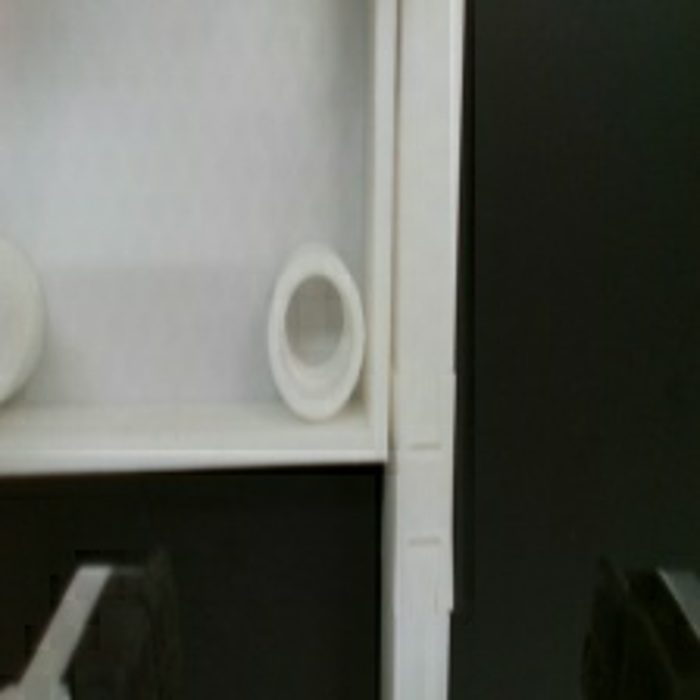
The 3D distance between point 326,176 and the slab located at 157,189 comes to 6.2 cm.
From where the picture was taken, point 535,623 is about 21.7 cm away.
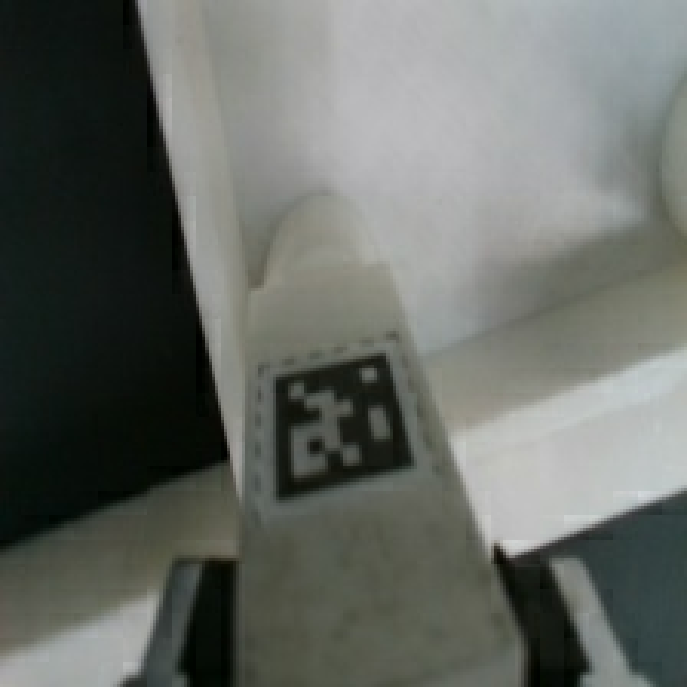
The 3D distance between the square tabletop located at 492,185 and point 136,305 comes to 10.2 cm.
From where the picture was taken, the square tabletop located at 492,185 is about 13.6 cm away.
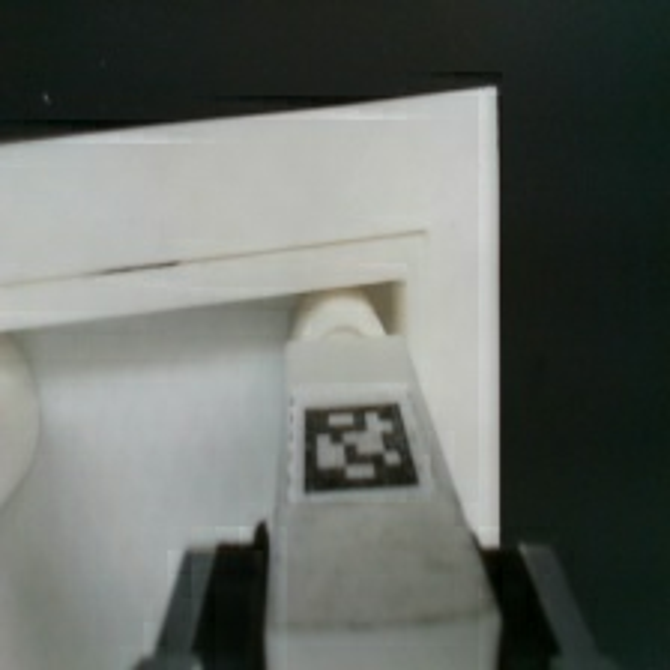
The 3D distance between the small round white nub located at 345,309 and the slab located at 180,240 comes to 4.7 cm.
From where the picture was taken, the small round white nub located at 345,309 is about 13.8 cm away.
